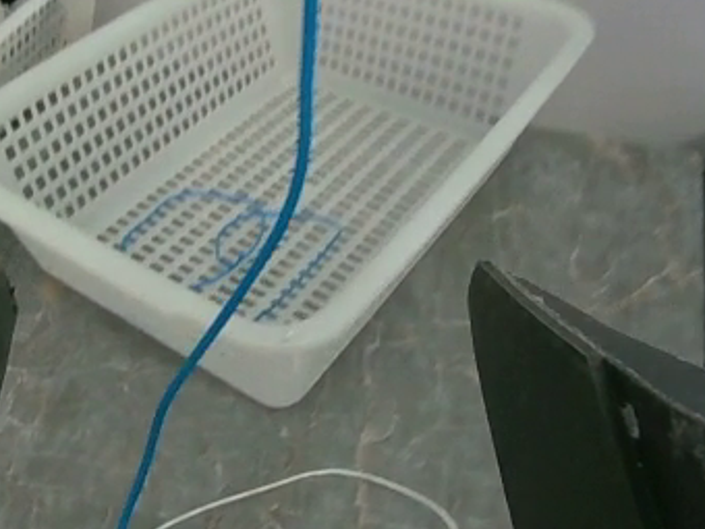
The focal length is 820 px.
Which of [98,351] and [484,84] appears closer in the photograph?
[98,351]

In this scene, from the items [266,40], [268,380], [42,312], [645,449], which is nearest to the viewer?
[645,449]

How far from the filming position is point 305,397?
1.430ft

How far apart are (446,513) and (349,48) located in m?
0.363

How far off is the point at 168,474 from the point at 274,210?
19.4 cm

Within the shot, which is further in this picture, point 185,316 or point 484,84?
point 484,84

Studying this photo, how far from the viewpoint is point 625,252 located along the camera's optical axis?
1.720 ft

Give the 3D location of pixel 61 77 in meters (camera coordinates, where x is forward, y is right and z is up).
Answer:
(0.476, -0.179, 0.115)

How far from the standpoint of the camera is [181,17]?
54.7 cm

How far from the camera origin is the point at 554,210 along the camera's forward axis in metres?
0.549

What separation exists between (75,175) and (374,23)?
25.0 cm

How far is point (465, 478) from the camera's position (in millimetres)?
408

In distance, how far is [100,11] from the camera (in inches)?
28.34

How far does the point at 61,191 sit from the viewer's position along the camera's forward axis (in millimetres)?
495

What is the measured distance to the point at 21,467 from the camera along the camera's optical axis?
0.397 m

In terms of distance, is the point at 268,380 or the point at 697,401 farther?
the point at 268,380

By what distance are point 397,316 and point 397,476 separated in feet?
0.335

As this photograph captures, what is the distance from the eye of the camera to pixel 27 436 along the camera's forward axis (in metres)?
0.410

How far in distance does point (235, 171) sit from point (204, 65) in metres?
0.086

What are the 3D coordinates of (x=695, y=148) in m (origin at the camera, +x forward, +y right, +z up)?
(0.642, 0.257, 0.089)

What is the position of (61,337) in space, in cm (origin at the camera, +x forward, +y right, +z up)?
(45.6, -16.8, -4.2)

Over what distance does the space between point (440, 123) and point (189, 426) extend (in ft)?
0.985

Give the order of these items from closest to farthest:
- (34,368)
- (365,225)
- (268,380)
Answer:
(268,380)
(34,368)
(365,225)
